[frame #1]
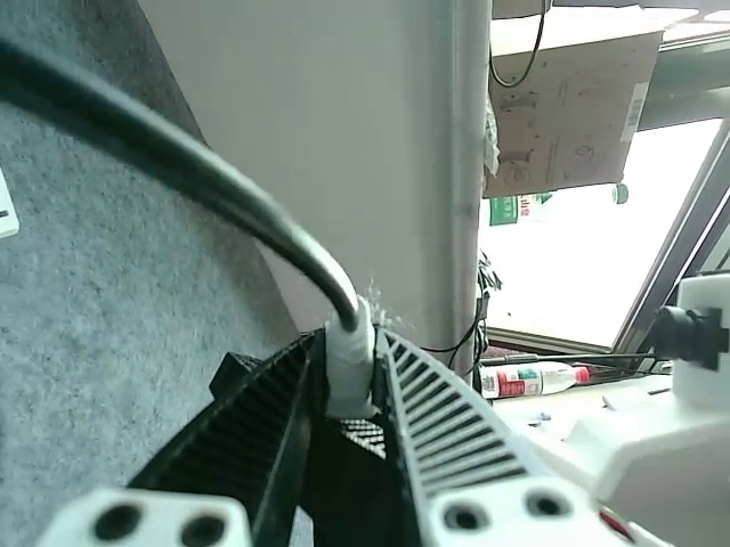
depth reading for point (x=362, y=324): 0.12 meters
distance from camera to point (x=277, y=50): 0.43 meters
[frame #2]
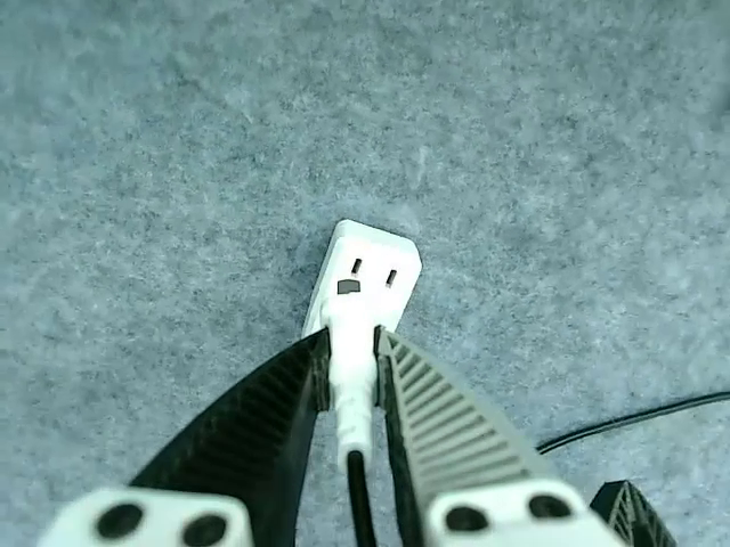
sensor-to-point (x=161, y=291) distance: 0.18 meters
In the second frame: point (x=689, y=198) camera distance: 0.19 meters
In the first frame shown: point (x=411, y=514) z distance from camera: 0.08 meters
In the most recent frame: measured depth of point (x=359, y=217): 0.18 meters
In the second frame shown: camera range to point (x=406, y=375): 0.11 meters
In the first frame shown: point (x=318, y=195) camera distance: 0.58 meters
